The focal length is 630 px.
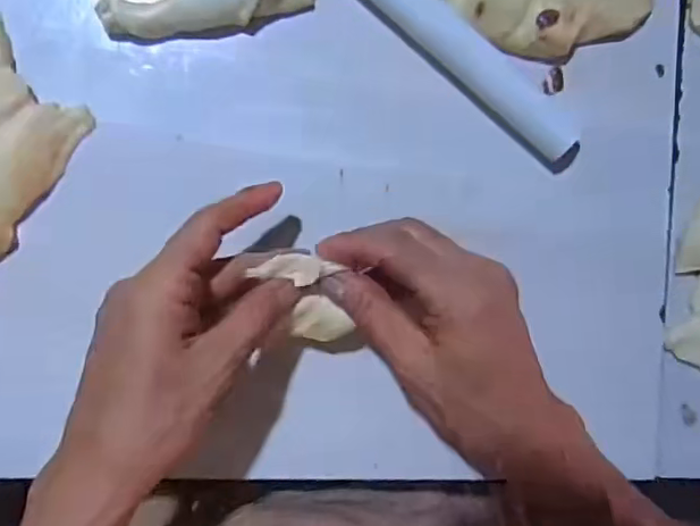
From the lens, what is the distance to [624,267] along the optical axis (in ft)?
1.299

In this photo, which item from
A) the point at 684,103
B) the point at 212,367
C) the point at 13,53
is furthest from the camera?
the point at 684,103

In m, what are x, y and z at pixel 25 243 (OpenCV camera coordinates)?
(-0.198, -0.013, 0.391)

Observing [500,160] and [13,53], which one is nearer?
[13,53]

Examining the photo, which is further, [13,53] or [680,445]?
[680,445]

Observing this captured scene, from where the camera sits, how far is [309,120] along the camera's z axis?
357 mm

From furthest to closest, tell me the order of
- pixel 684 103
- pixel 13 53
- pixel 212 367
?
1. pixel 684 103
2. pixel 13 53
3. pixel 212 367

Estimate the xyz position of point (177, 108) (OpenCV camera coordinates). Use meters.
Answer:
(-0.098, -0.088, 0.356)

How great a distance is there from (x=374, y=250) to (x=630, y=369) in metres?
0.210

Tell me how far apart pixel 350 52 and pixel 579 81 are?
142mm

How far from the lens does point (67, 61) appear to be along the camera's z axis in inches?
13.46

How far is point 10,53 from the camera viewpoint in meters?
0.335

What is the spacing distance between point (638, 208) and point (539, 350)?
0.111m

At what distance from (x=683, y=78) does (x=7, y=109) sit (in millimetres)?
389

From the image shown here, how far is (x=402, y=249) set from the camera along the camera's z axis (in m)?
0.292

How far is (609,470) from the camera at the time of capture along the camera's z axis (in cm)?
31.4

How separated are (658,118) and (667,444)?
0.665 ft

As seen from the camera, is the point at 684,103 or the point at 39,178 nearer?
the point at 39,178

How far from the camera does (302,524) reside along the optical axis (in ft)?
1.252

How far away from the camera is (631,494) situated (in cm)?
31.5

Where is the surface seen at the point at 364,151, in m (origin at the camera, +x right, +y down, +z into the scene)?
(0.009, -0.065, 0.365)

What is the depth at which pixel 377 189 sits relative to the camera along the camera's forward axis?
1.207ft

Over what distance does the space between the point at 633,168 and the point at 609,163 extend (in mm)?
15
